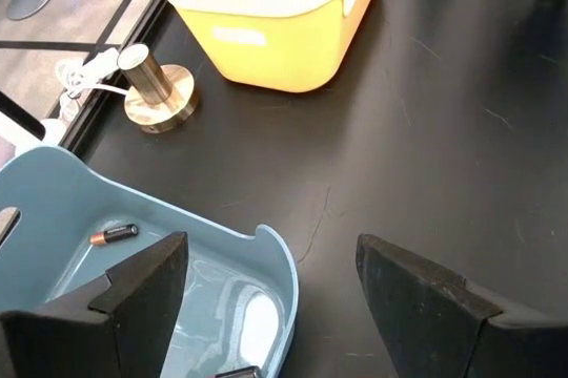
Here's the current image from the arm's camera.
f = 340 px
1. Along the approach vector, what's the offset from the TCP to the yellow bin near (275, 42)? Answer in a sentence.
The approach depth from the fingertips to the yellow bin near (275, 42) is about 292 mm.
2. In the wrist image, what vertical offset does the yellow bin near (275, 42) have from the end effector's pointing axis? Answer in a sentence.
Measured in the wrist cam image, the yellow bin near (275, 42)'s vertical distance from the end effector's aim line is 82 mm up.
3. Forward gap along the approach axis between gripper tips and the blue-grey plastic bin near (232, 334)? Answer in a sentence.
Along the gripper's pointing direction, the blue-grey plastic bin near (232, 334) lies ahead of the fingertips by 147 mm.
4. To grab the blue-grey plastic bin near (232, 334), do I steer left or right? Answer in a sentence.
Relative to the gripper, the blue-grey plastic bin near (232, 334) is on the left.
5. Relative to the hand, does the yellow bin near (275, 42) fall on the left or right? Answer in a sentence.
To line up with the yellow bin near (275, 42), the gripper must shift right.
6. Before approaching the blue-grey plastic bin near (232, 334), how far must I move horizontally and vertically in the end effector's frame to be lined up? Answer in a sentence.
In the gripper's own frame, pointing the fingers straight at the blue-grey plastic bin near (232, 334) calls for a shift of 19 mm left and 169 mm down.
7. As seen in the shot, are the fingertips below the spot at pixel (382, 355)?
No.
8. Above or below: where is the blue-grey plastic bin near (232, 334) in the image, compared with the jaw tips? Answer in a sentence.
The blue-grey plastic bin near (232, 334) appears below the jaw tips in the image.
